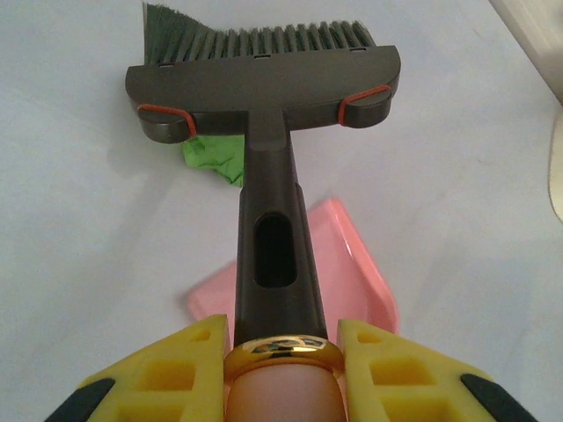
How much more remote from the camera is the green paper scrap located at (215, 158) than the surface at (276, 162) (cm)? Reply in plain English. Close to 8.6 cm.
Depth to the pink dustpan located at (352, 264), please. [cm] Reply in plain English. Around 30.0 cm.
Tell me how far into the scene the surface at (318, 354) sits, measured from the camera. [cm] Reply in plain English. Its depth is about 7.7 cm.
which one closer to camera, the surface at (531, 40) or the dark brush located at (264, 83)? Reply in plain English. It looks like the dark brush located at (264, 83) is nearer.
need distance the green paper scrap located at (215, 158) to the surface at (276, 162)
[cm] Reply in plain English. Around 9.6 cm, point to point.
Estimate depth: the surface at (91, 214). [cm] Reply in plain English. It's roughly 19.0 cm from the lens.
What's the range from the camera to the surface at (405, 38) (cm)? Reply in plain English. Approximately 36.1 cm.
